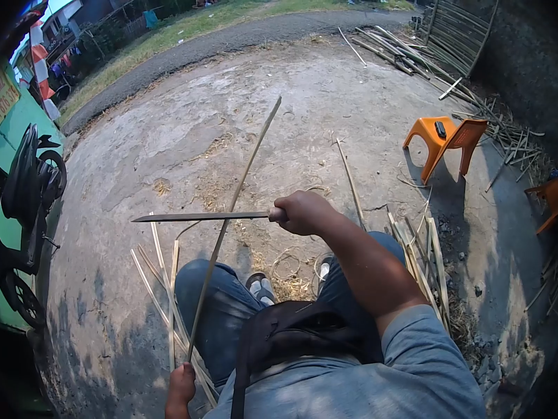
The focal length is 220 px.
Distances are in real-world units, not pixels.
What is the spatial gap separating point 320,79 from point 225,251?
4.432 feet

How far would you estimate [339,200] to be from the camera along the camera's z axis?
91.4 cm

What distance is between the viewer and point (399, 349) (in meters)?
0.225

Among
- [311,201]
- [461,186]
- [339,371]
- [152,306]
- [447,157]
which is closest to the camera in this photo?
[339,371]

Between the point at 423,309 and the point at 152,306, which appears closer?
the point at 423,309

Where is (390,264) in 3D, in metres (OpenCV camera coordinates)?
(0.182, 0.089, 0.311)

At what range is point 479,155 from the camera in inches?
36.43

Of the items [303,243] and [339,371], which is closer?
[339,371]

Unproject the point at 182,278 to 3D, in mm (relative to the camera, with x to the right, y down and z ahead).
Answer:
(-225, 159, 442)

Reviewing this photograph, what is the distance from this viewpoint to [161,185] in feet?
3.390

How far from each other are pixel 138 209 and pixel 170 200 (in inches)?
8.10

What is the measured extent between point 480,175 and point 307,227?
1.285m

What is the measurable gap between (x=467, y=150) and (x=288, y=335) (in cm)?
118.1

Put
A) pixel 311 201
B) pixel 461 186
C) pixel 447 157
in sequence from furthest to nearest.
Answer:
pixel 447 157 > pixel 461 186 > pixel 311 201

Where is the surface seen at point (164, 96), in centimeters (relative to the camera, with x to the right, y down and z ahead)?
(-102.7, -100.1, 151.8)

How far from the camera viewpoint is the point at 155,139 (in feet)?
4.005

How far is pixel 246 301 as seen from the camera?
45.8 centimetres

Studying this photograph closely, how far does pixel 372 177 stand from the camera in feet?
3.108

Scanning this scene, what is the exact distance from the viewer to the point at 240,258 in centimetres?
84.7

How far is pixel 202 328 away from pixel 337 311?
0.948 feet

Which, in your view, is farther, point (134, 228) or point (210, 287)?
point (134, 228)

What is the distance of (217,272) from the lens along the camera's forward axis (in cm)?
46.5

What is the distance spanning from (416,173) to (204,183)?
1081 millimetres
